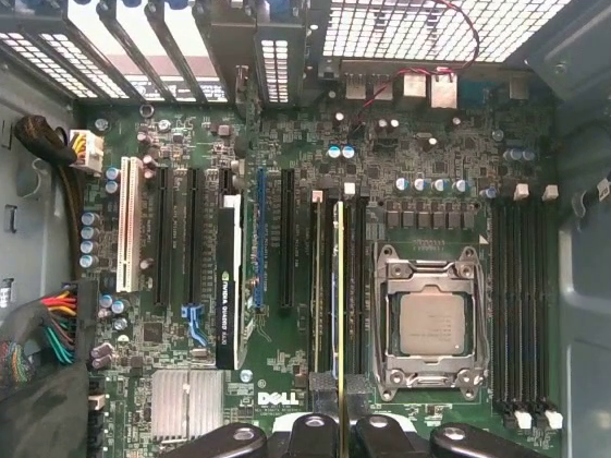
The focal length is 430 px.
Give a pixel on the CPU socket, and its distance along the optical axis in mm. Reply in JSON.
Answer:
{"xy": [427, 321], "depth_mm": 281}

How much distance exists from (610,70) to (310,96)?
170mm

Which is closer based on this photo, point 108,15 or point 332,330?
point 108,15

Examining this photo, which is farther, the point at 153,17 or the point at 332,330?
the point at 332,330

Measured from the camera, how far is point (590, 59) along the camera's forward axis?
215mm

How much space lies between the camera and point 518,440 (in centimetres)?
28.6

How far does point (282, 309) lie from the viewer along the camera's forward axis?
28.6cm

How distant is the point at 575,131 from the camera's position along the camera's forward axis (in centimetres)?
27.6

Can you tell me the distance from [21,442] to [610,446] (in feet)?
1.021

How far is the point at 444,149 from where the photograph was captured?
295 millimetres

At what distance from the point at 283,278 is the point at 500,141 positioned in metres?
0.177

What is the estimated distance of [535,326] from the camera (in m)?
0.289

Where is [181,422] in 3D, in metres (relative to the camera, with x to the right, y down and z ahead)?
(-0.078, 0.121, 0.270)

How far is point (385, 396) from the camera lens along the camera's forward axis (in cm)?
28.5

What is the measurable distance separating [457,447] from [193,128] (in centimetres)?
25.0

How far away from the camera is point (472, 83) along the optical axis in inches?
11.17

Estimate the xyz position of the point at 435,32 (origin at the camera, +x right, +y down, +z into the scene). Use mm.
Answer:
(69, -104, 226)

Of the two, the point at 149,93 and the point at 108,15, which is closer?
the point at 108,15

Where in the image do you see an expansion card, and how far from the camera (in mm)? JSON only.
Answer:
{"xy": [231, 288], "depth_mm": 217}

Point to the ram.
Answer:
[342,288]
